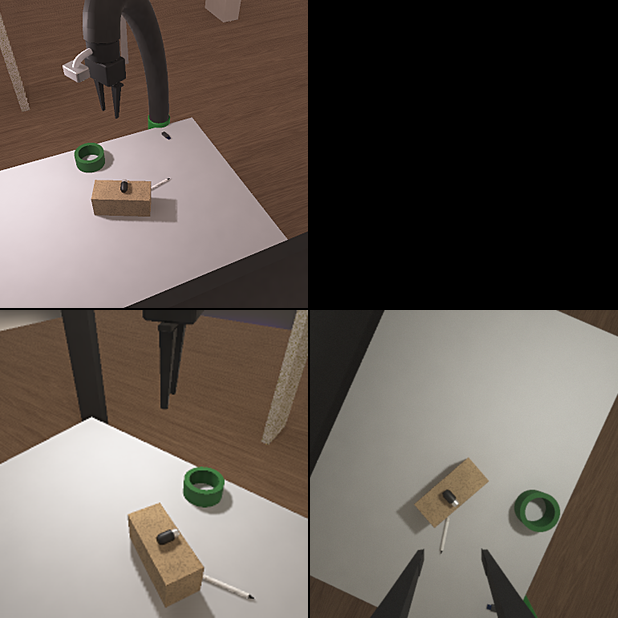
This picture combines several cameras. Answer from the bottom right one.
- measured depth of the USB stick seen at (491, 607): 500 millimeters
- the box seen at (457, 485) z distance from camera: 422 millimeters
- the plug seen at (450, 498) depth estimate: 400 millimeters
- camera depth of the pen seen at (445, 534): 494 millimeters
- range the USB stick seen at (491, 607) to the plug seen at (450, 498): 361 millimeters
